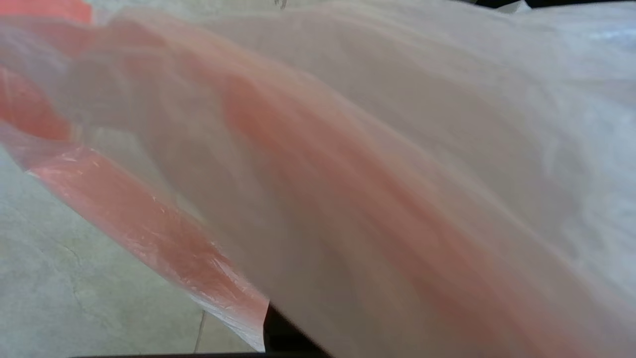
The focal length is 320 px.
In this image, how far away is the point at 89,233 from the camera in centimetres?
34.8

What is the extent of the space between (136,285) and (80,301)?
0.06 m

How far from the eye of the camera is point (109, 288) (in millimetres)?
377

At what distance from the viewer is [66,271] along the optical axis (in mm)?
357

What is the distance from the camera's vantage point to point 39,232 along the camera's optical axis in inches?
13.18

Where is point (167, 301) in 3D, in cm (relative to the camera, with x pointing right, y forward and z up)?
(-18.6, 40.3, -14.8)

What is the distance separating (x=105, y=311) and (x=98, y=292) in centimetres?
2.8

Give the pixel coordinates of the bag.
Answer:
[348,174]

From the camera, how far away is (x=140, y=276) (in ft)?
1.25

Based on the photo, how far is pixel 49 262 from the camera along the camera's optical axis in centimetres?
34.9

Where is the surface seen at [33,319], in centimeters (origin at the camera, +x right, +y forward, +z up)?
(-32.3, 36.8, -15.6)

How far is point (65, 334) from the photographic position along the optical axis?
1.262ft

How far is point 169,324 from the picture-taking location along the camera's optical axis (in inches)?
16.37

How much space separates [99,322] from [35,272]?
0.305ft

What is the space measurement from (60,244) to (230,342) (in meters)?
0.24
